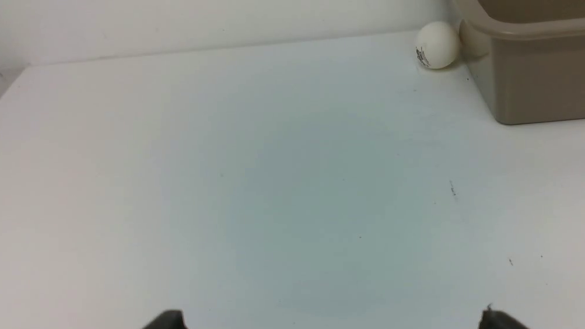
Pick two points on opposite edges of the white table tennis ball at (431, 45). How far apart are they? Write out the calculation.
True span ≈ 3.8 cm
Opposite edges: (415, 45), (459, 45)
Span in the image = 459 - 415 = 44 px
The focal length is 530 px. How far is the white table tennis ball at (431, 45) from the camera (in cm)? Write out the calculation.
Distance = focal length × true span / span in the image = 530 × 3.8 / 44 = 45.8 cm
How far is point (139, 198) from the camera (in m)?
0.39
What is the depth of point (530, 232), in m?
0.33
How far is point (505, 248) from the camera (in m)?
0.32
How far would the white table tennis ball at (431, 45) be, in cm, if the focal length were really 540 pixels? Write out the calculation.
Distance = focal length × true span / span in the image = 540 × 3.8 / 44 = 46.6 cm
